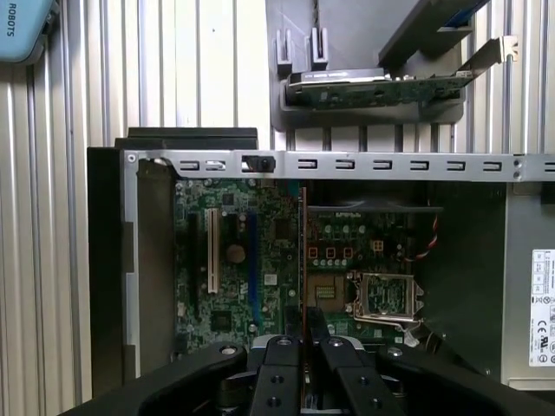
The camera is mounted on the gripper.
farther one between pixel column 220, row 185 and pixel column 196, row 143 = pixel column 220, row 185
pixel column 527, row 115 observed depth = 37.0 cm
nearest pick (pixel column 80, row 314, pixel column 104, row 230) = pixel column 104, row 230
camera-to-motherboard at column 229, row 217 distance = 35.7 cm
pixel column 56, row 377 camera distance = 37.2 cm
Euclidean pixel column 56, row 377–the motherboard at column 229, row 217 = 26.2 cm
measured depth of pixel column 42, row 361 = 37.2 cm
